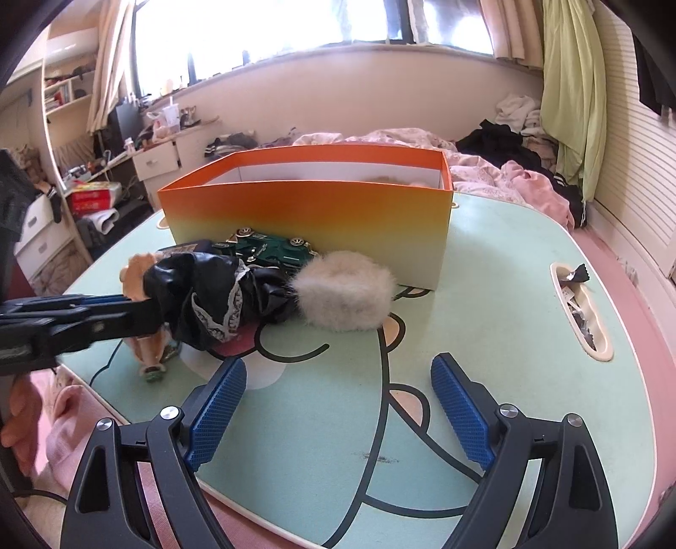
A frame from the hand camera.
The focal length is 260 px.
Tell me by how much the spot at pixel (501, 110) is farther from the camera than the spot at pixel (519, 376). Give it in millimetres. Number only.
710
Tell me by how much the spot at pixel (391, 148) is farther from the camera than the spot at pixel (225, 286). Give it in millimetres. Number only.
107
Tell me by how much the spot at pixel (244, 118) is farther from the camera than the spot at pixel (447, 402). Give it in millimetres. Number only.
996
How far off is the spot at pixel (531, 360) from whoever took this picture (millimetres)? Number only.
110
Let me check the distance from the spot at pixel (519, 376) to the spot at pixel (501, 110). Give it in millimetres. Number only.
1292
